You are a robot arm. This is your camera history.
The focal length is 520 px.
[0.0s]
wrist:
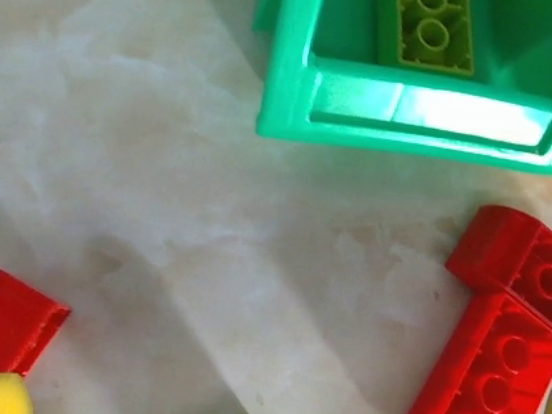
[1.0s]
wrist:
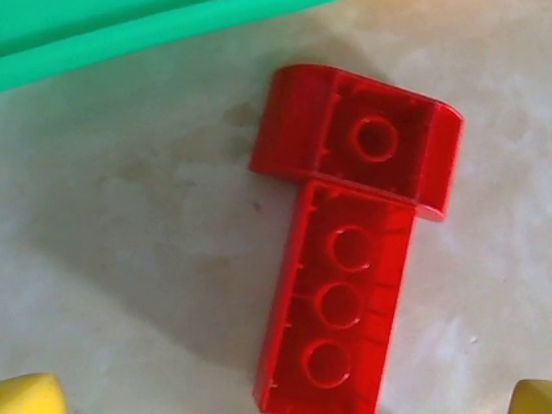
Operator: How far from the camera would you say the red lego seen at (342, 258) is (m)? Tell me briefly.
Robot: 0.144m.
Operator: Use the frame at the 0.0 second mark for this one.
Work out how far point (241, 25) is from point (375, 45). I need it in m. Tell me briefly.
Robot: That's roughly 0.056m.
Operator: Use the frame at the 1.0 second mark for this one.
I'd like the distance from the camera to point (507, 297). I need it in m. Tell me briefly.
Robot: The depth is 0.172m.
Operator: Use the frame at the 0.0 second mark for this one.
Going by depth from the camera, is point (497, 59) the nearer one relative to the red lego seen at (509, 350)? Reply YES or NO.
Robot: NO.
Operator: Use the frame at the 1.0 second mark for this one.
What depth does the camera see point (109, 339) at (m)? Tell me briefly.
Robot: Roughly 0.152m.
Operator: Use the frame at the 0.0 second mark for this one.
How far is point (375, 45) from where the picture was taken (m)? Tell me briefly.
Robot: 0.217m.
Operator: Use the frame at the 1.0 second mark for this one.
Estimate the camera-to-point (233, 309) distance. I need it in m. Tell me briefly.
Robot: It's 0.158m away.
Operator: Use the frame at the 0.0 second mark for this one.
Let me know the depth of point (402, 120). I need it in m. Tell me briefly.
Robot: Maybe 0.175m.
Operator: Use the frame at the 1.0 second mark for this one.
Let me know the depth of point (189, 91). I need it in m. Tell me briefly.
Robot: 0.162m, roughly.
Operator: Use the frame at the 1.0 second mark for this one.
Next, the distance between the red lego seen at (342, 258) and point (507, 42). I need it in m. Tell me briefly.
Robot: About 0.103m, straight-line.
